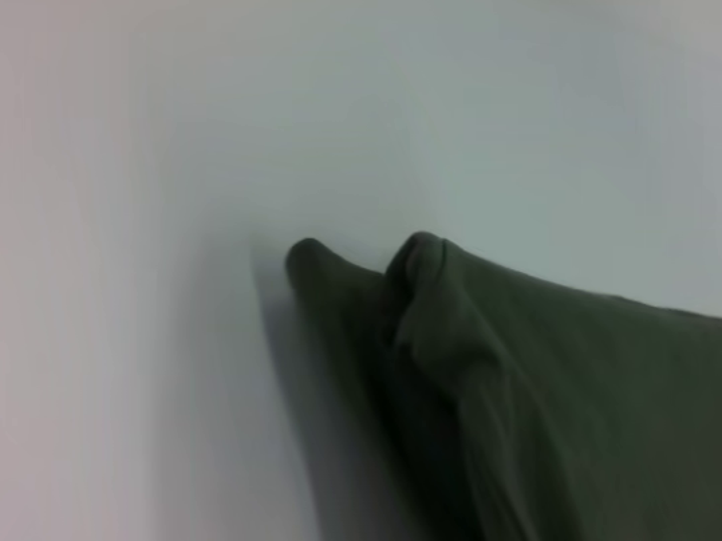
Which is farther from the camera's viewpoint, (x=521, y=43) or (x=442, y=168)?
(x=521, y=43)

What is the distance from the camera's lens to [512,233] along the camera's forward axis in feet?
1.040

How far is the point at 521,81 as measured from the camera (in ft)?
1.238

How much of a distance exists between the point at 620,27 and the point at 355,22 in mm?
207

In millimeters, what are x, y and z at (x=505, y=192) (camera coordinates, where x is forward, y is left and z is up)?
(328, -58, 32)

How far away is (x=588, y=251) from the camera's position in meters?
0.340

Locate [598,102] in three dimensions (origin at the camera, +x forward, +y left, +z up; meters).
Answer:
(0.408, -0.118, 0.084)

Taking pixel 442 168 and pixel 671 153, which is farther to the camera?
pixel 671 153

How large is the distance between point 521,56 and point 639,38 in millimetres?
123

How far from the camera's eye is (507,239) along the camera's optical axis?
313mm

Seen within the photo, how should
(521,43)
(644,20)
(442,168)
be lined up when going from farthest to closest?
(644,20)
(521,43)
(442,168)

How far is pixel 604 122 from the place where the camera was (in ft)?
1.319

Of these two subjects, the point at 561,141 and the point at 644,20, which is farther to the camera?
the point at 644,20

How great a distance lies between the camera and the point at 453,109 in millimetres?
336

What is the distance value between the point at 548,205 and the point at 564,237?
0.61 inches

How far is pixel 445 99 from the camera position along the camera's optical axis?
1.104ft

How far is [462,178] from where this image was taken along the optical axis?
317 mm

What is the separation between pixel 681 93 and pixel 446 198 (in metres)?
0.231

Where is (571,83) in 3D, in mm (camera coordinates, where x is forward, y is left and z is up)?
(402, -103, 92)

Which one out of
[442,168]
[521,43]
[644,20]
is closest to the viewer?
[442,168]

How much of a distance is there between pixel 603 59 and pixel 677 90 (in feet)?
0.201

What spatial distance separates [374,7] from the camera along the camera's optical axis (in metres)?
0.340

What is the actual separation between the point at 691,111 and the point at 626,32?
58 mm
